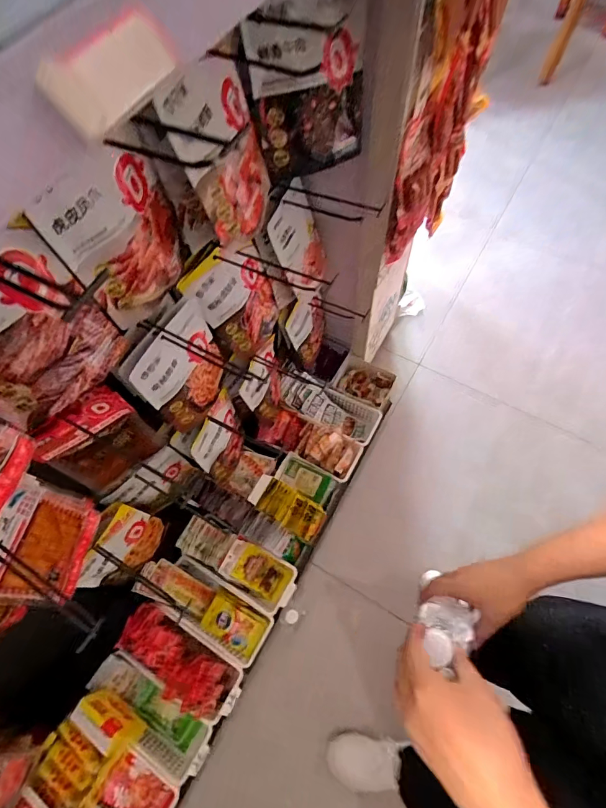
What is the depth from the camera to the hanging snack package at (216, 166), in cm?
55.7
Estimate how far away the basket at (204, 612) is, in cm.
102.5
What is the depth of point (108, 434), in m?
0.673
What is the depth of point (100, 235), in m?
0.489
